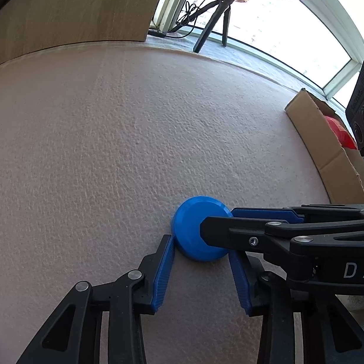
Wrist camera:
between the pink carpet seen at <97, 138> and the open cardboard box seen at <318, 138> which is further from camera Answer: open cardboard box
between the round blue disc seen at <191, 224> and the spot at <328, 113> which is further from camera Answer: spot at <328, 113>
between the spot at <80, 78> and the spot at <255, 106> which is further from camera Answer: spot at <255, 106>
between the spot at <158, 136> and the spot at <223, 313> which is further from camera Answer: spot at <158, 136>
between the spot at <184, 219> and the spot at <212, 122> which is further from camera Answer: spot at <212, 122>
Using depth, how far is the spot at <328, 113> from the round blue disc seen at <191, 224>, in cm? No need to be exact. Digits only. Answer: 44
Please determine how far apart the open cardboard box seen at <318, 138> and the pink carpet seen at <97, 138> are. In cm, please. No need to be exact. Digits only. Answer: 32
